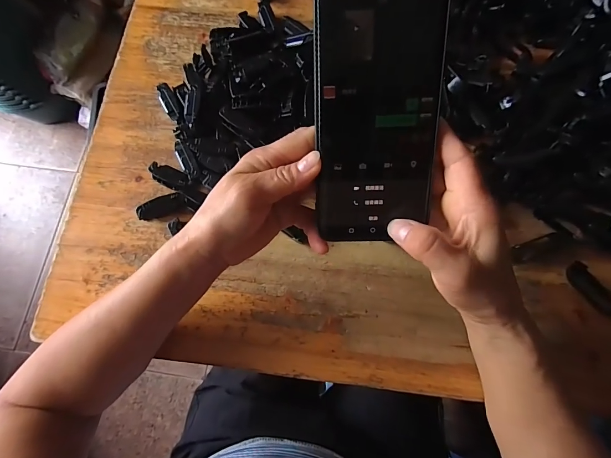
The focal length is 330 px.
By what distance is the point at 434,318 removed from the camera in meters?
0.314

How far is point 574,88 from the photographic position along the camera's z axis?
0.355 m

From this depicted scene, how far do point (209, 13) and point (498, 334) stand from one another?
1.513 feet

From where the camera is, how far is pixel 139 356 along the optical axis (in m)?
0.272

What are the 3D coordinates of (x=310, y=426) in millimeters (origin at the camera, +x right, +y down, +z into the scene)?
(5, 256, 432)

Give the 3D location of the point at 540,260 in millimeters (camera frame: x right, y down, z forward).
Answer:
(228, 30, 331)

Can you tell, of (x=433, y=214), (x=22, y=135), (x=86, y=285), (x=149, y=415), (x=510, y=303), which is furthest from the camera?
(x=22, y=135)

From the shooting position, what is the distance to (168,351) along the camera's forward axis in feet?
0.986

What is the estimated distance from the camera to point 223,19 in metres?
0.397

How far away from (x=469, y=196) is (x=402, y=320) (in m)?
0.150

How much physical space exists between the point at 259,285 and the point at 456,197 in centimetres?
19.1

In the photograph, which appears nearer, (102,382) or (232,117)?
(102,382)

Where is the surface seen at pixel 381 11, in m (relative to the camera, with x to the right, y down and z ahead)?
(0.044, -0.126, 0.188)

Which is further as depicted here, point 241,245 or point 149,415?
point 149,415

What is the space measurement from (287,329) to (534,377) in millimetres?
190

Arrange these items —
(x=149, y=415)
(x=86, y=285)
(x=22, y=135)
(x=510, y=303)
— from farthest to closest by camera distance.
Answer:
(x=22, y=135)
(x=149, y=415)
(x=86, y=285)
(x=510, y=303)

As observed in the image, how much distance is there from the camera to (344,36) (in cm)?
19.2

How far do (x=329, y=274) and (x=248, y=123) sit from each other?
0.571 ft

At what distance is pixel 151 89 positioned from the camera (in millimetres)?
369

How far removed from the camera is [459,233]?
216mm

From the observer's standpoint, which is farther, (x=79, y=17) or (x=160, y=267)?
(x=79, y=17)

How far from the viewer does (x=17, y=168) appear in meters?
1.160

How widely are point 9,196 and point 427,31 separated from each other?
4.818 feet
